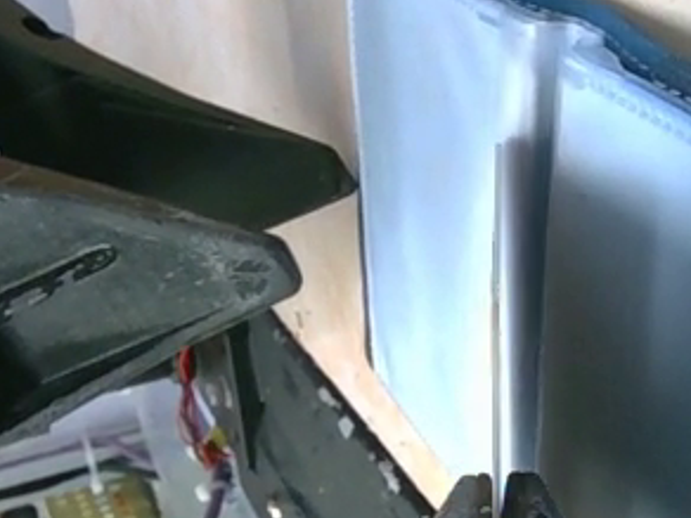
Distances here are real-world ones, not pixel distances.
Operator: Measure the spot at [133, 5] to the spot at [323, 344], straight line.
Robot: It comes to 22.1 centimeters.
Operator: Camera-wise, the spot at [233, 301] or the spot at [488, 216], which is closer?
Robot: the spot at [488, 216]
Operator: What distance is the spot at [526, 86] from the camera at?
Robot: The depth is 14.0 centimeters.
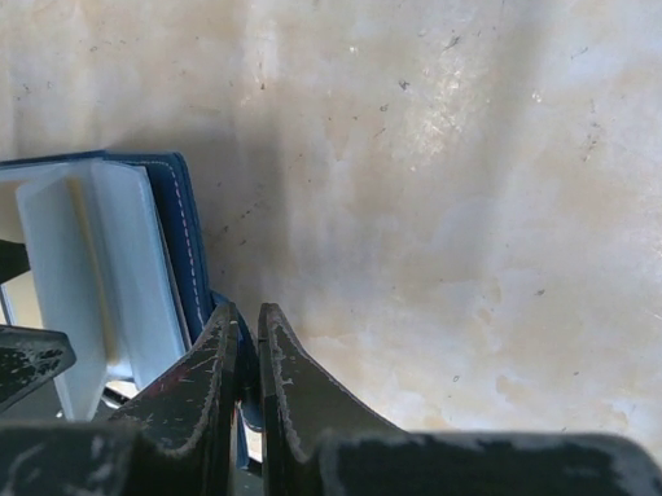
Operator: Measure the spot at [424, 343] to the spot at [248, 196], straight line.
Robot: It comes to 7.7 centimeters.
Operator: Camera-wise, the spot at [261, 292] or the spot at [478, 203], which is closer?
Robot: the spot at [478, 203]
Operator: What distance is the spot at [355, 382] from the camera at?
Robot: The depth is 20.2 centimeters.
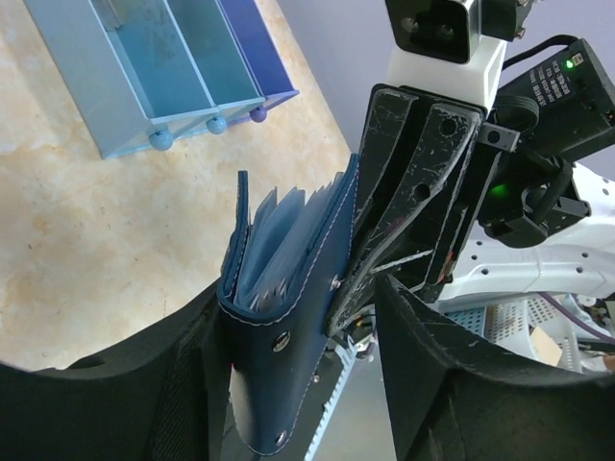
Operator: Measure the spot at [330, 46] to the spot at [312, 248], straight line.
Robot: It comes to 66.7 centimeters.
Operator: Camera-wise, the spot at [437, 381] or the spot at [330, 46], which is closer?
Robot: the spot at [437, 381]
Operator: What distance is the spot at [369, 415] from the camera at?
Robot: The depth is 55.2 centimeters.
